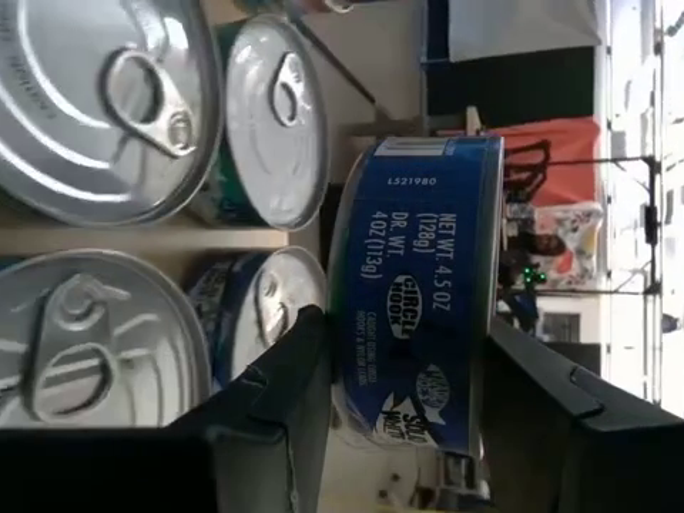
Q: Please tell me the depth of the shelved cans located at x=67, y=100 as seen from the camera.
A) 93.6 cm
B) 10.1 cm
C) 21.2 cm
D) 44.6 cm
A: B
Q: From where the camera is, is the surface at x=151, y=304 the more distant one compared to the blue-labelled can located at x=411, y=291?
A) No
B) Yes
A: B
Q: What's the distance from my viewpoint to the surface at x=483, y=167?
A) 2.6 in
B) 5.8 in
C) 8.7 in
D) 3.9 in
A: D
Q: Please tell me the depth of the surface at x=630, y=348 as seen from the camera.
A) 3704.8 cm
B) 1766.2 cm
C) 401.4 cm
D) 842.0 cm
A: C
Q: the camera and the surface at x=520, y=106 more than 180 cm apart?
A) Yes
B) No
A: A
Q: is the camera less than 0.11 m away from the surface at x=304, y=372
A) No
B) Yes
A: B
